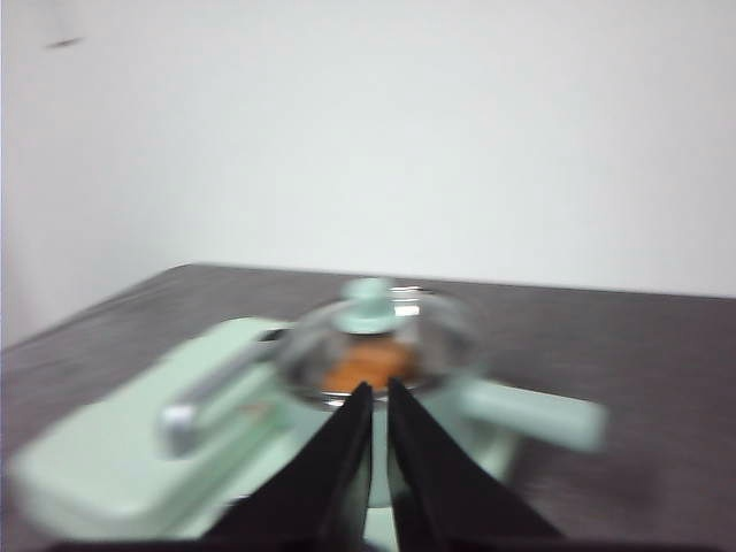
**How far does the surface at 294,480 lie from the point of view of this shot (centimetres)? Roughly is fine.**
8 cm

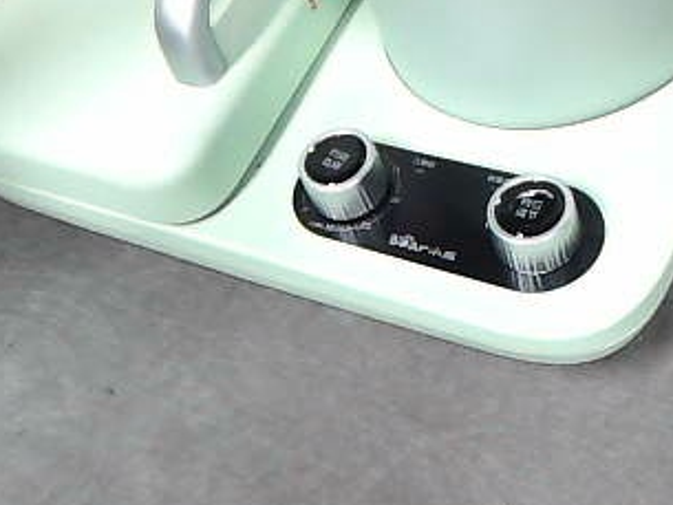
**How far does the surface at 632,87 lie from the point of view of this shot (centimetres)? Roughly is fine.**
39 cm

